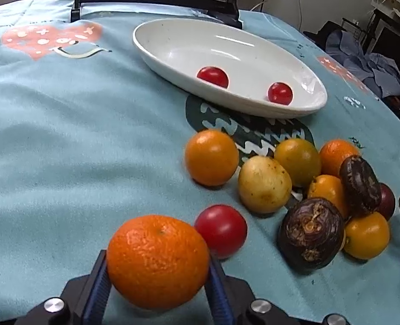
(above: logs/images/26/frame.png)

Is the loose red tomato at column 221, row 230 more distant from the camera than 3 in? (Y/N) Y
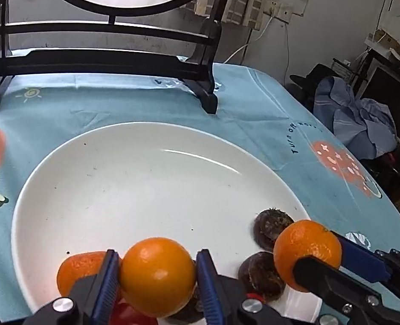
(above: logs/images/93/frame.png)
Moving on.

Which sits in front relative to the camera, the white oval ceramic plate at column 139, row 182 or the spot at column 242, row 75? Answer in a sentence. Of the white oval ceramic plate at column 139, row 182 and the spot at column 242, row 75, the camera is closer to the white oval ceramic plate at column 139, row 182.
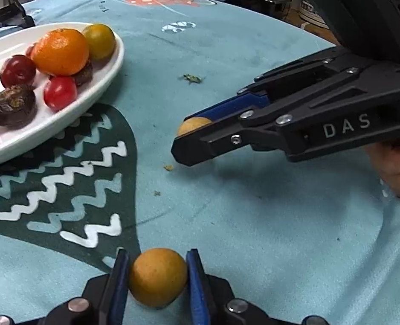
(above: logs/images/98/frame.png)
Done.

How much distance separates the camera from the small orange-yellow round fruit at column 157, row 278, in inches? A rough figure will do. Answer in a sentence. The small orange-yellow round fruit at column 157, row 278 lies at roughly 4 in from the camera.
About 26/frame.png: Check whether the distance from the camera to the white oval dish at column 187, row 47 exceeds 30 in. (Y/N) N
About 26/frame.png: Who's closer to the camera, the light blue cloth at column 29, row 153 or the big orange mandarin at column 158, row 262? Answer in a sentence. Between the light blue cloth at column 29, row 153 and the big orange mandarin at column 158, row 262, the lens is nearest to the big orange mandarin.
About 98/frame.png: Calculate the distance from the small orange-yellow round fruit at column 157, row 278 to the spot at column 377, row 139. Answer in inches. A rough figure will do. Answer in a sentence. The spot at column 377, row 139 lies at a distance from the small orange-yellow round fruit at column 157, row 278 of about 4 in.
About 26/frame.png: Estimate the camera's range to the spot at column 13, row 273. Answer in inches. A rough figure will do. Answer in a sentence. The distance between the camera and the spot at column 13, row 273 comes out to 4 in.
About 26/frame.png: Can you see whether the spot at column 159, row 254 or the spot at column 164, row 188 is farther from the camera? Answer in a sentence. Of the spot at column 159, row 254 and the spot at column 164, row 188, the more distant from the viewpoint is the spot at column 164, row 188.
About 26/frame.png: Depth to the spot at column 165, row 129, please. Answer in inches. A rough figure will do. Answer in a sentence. From the lens, the spot at column 165, row 129 is about 8 in away.
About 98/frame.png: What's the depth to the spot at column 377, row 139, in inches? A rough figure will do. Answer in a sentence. The spot at column 377, row 139 lies at roughly 3 in from the camera.
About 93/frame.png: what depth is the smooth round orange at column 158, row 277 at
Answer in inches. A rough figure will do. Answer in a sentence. The camera sees the smooth round orange at column 158, row 277 at a depth of 4 in.
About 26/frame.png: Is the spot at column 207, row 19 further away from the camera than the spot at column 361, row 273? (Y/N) Y
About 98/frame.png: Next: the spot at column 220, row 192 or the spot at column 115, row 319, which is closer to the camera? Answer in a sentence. The nearer to the camera, of the spot at column 220, row 192 and the spot at column 115, row 319, is the spot at column 115, row 319.
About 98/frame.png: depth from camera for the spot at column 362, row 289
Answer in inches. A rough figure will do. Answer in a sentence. From the lens, the spot at column 362, row 289 is about 5 in away.
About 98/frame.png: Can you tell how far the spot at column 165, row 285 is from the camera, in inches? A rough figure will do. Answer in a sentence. Along the camera's viewing axis, the spot at column 165, row 285 is 4 in out.
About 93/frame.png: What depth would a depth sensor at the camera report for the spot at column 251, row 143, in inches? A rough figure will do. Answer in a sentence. The spot at column 251, row 143 is at a depth of 15 in.
